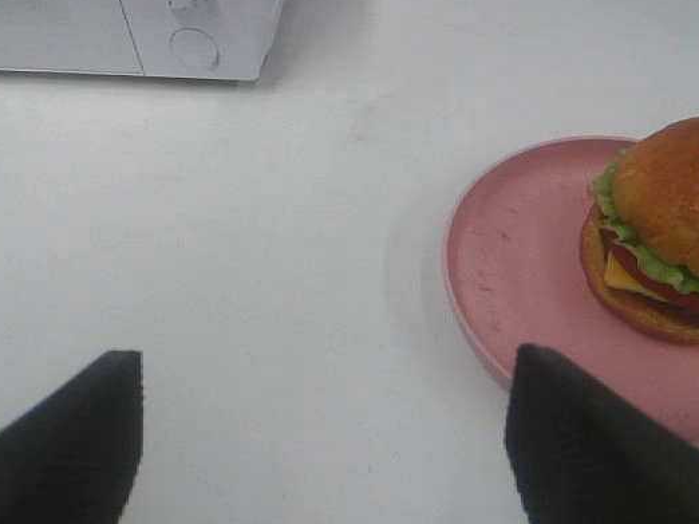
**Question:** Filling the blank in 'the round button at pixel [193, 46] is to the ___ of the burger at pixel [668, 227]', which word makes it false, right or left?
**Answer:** Right.

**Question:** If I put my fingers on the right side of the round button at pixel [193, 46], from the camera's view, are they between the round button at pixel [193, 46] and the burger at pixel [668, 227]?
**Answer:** Yes.

